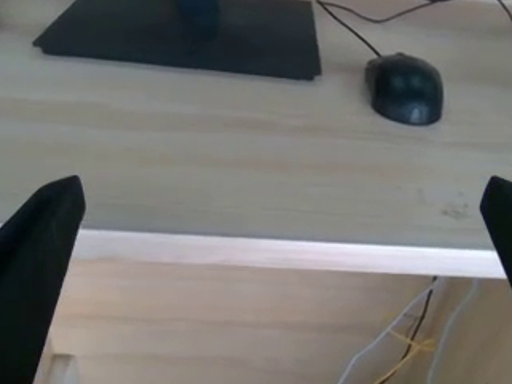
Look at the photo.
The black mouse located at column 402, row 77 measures 0.050 metres across.
